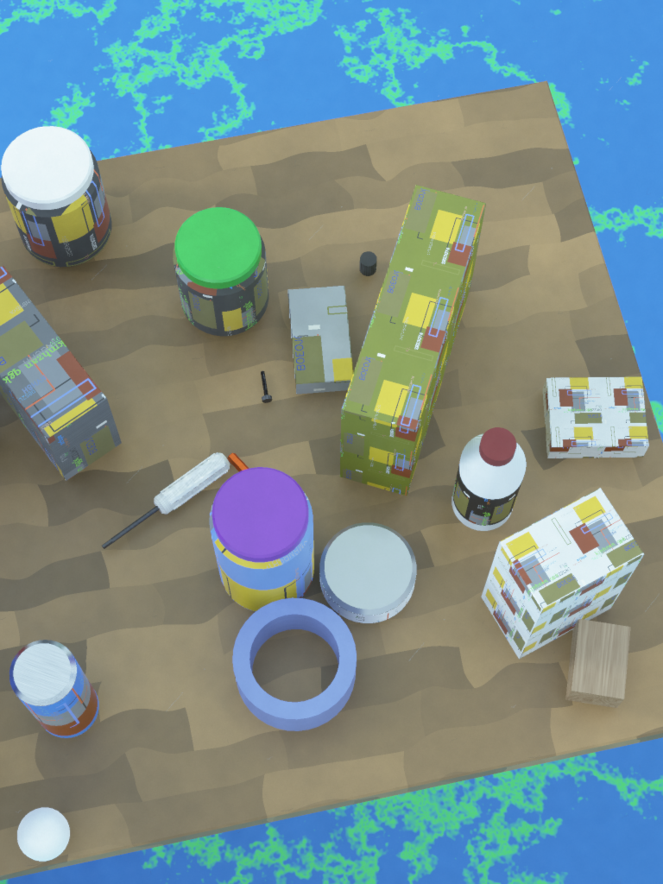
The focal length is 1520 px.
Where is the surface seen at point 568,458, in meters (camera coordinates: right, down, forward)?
(0.219, 0.016, 1.401)

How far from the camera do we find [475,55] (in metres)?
2.450

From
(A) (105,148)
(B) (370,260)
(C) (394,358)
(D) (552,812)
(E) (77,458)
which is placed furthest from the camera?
(A) (105,148)

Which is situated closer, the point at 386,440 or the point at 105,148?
the point at 386,440

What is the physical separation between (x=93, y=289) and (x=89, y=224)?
0.234ft

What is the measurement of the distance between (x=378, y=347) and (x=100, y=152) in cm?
123.7

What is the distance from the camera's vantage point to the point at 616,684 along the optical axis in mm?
1286

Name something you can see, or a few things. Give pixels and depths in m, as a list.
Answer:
- can (368,572): 1.322 m
- jar (221,271): 1.352 m

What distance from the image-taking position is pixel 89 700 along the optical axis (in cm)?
125.8

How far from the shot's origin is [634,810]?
1996 mm

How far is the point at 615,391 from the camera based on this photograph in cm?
139.6

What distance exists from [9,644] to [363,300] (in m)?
0.463

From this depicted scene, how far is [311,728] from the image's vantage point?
1.303 metres

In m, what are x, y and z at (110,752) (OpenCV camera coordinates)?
(-0.190, 0.266, 1.297)

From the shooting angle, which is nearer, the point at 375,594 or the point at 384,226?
the point at 375,594

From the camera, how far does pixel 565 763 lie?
2018mm

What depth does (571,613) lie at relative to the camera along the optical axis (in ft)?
4.153

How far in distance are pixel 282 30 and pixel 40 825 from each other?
158.6 cm
